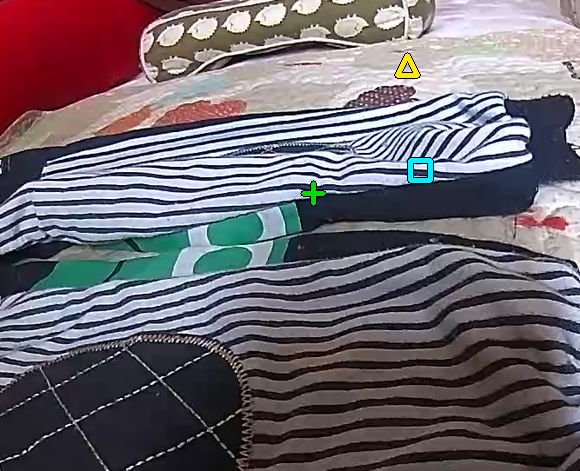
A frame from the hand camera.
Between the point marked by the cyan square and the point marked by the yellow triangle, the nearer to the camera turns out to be the point marked by the cyan square.
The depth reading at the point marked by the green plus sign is 8.1 inches.
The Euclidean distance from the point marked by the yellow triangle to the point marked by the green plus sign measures 13.2 inches.
